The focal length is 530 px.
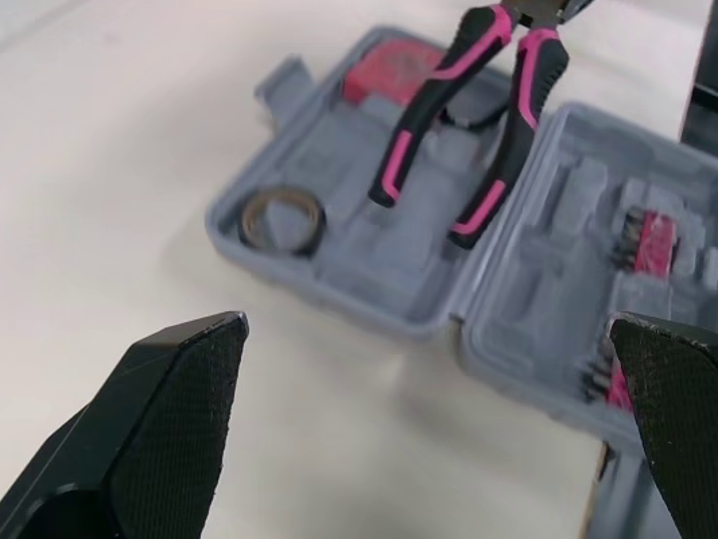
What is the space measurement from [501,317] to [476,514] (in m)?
0.087

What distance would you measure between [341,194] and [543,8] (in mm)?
126

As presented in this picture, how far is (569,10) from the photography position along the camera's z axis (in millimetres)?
230

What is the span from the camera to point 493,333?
0.784ft

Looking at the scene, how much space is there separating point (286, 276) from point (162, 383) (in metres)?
0.172

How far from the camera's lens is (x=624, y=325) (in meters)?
0.097

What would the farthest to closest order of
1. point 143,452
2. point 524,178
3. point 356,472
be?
point 524,178 → point 356,472 → point 143,452

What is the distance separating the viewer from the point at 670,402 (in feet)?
0.265

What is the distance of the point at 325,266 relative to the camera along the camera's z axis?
253 mm

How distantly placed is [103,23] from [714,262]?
1.355 feet

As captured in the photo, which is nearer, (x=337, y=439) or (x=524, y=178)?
(x=337, y=439)

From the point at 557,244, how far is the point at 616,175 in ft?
0.239

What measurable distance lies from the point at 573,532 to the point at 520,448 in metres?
0.038

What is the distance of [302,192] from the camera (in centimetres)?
27.2

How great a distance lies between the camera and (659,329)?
0.085 m

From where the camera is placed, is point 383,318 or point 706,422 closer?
point 706,422

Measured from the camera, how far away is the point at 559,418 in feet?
0.750

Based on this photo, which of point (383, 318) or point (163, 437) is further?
point (383, 318)

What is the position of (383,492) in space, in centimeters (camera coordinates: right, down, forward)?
(1.0, 8.9, 20.7)

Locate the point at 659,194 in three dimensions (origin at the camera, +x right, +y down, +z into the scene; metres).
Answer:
(0.174, -0.043, 0.298)

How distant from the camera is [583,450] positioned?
22.2cm

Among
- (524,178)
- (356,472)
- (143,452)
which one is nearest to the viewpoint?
(143,452)

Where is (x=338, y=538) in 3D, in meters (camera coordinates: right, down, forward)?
(-0.008, 0.102, 0.197)
